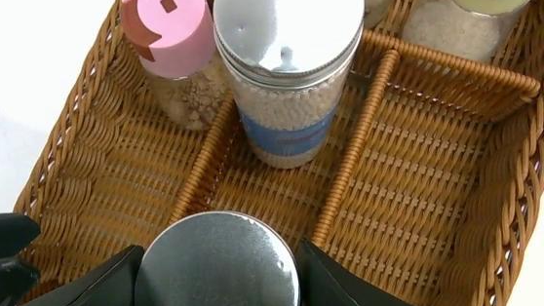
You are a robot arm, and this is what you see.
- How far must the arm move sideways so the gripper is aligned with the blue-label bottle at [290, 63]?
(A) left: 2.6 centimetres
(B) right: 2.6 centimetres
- B
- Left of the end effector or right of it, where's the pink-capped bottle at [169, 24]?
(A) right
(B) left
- B
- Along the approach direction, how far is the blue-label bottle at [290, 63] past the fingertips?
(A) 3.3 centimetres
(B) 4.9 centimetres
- B
